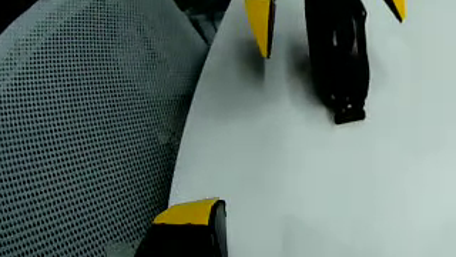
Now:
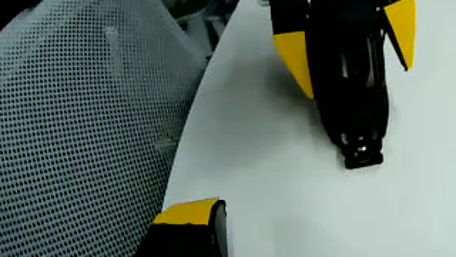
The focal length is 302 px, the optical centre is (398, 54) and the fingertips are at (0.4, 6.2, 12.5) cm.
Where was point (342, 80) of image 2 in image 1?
[333, 48]
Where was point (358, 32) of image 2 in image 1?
[344, 12]
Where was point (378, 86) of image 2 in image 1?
[361, 55]
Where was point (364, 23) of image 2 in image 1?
[348, 5]
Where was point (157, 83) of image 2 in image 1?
[162, 75]
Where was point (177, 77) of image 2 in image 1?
[181, 70]
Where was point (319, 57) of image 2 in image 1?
[315, 36]
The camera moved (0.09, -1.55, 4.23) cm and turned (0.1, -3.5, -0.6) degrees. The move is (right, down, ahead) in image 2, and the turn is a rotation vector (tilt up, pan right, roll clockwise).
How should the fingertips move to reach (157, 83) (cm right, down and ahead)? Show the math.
In image 1: (162, 75)
Lens distortion: too large to triangulate
Depth: about 20.7 cm
Right of the camera: about -21.6 cm
Down from the camera: about 2.6 cm
Offset = (right, down, depth) - fingertips = (-21.6, 2.6, 20.7) - (0.4, 6.2, 12.5) = (-22.0, -3.6, 8.2) cm
Between the fingers? no
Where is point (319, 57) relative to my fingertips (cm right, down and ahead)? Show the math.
In image 1: (315, 36)
Lens distortion: small
Without the rotation = (315, 36) rotated by (-0.1, 3.5, 0.6) degrees = (335, 36)
Parallax in y = 36 - 57 = -21 px
Pixels from centre = 36 - 54 = -18 px
Depth = (focal length * move down - pixels from centre * move ahead) / parallax = (302 * (-1.55) - (-18) * 4.23) / (-21) = (-468.1 - (-76.14)) / (-21) = -391.96 / (-21) = 18.7 cm
Right of the camera = (x - centre x) * depth / focal length = (319 - 398) * 18.7 / 302 = -4.9 cm
Down from the camera = (y - centre y) * depth / focal length = (57 - 54) * 18.7 / 302 = 0.2 cm
Offset = (right, down, depth) - fingertips = (-4.9, 0.2, 18.7) - (0.4, 6.2, 12.5) = (-5.3, -6.0, 6.2) cm
Between the fingers? no
